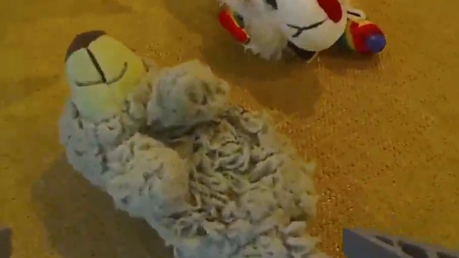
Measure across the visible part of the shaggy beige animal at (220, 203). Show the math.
Actual span ≈ 5.4 cm
Endpoints: (175, 257), (280, 133)
Span in pixels = √((280 − 175)² + (257 − 133)²) = 162 px
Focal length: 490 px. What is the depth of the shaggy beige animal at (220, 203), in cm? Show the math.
Distance = focal length × actual span ÷ span in pixels = 490 × 5.4 ÷ 162 = 16.3 cm
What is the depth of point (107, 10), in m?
0.322
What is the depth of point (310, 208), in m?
0.159
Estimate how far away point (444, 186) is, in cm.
20.7
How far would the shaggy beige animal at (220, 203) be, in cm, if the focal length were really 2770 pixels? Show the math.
Distance = focal length × actual span ÷ span in pixels = 2770 × 5.4 ÷ 162 = 92.3 cm
